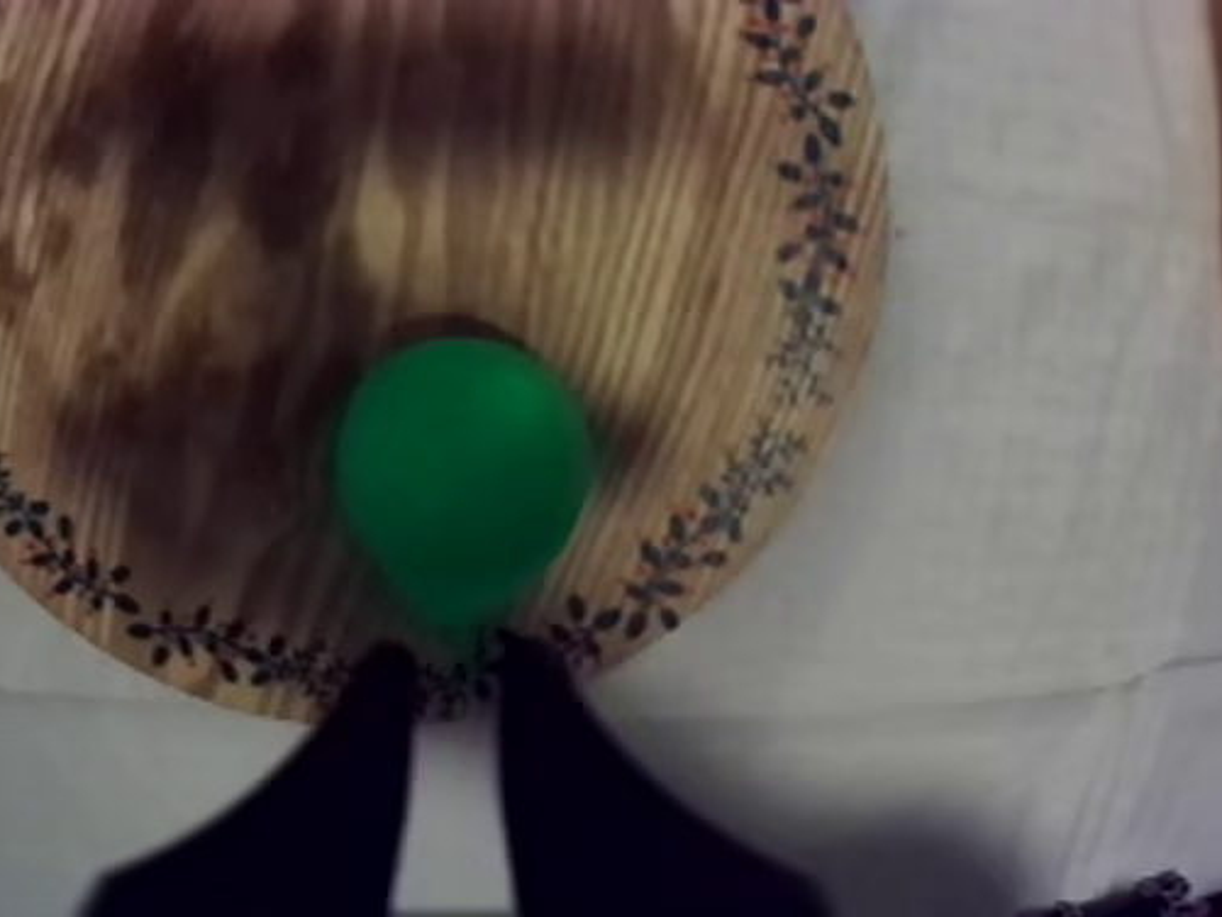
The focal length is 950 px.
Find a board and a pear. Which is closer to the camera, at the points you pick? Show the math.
Board: at (210, 218), depth ≈ 25.3 cm
Pear: at (464, 476), depth ≈ 22.5 cm
Compare the depths: 22.5 < 25.3
Answer: pear
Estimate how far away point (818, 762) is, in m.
0.298
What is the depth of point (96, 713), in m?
0.292
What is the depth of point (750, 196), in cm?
24.6
